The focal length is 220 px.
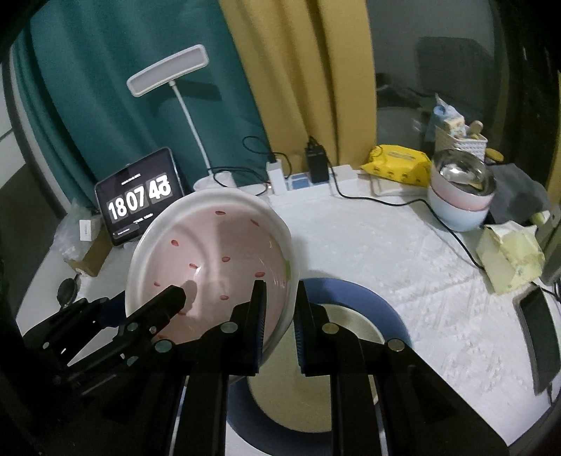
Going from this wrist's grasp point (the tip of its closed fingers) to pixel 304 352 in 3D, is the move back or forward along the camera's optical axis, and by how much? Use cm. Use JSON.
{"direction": "back", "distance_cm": 5.9}

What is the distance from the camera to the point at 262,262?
151 mm

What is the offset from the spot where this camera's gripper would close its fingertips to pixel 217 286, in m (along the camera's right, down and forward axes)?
(-0.048, 0.008, 0.030)

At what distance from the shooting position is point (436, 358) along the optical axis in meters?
0.16

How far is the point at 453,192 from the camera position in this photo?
0.22 meters

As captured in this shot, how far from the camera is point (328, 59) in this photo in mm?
298

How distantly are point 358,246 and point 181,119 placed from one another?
1.363ft

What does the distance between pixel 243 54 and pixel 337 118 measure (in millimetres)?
220

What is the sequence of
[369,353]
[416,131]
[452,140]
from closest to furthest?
[369,353], [452,140], [416,131]

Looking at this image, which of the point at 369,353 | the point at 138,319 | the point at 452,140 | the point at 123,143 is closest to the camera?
the point at 369,353

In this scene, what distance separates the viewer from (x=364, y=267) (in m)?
0.28

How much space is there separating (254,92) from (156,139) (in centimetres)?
26.5

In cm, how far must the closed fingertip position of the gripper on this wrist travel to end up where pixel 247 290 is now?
3.3

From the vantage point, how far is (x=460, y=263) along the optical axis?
23.1 cm

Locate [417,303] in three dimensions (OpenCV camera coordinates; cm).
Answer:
(17.6, 9.5, 21.9)

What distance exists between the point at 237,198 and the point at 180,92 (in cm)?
37.4

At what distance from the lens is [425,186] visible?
33.3cm

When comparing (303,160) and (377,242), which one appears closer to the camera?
(377,242)

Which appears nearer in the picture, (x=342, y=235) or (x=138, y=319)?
(x=138, y=319)

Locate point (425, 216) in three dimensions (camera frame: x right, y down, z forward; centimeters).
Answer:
(25.8, -2.0, 31.4)

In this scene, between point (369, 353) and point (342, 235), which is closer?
point (369, 353)

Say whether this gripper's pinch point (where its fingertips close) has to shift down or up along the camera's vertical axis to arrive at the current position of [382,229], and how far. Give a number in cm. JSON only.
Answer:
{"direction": "up", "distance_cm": 3.6}

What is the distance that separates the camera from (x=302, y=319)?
0.09 m

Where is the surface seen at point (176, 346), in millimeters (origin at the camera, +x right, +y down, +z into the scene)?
(-39, 45, 67)

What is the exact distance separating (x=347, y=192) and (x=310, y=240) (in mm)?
139

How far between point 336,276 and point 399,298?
0.307ft

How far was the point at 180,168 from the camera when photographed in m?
0.47
